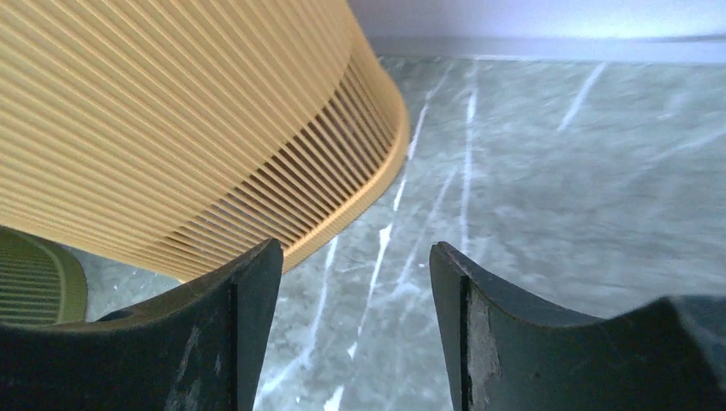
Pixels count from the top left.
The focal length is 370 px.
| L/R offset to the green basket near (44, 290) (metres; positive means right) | -0.28 |
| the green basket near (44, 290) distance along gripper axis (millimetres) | 69 |
